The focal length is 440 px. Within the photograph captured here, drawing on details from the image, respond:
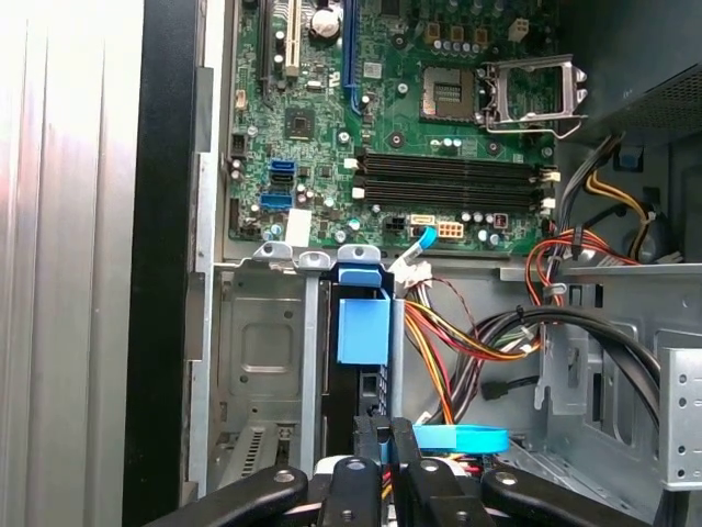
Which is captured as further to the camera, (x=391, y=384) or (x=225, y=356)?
(x=225, y=356)

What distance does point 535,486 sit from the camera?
10.2cm

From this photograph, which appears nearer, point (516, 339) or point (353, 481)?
point (353, 481)

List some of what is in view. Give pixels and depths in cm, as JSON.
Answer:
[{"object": "disk", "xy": [362, 331], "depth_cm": 17.3}, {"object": "metal drive cage", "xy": [262, 362], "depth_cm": 32.0}]

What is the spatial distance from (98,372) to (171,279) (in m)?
0.215

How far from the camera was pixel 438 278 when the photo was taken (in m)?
0.331

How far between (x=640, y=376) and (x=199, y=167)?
0.237 m

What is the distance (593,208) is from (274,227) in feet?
0.826

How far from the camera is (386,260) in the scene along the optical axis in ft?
1.066

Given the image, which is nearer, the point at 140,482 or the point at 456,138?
the point at 140,482

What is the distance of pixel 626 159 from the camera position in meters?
0.347

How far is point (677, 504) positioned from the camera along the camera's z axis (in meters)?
0.200

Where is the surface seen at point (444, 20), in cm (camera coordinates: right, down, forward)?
(7.1, -18.8, 32.4)

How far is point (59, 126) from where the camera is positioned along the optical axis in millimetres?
312

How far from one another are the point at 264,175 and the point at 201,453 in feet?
0.663

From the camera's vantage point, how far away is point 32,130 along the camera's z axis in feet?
1.015

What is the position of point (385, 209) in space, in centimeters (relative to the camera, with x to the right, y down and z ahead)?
(2.5, -4.4, 31.6)

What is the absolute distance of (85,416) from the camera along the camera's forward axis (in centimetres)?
31.1
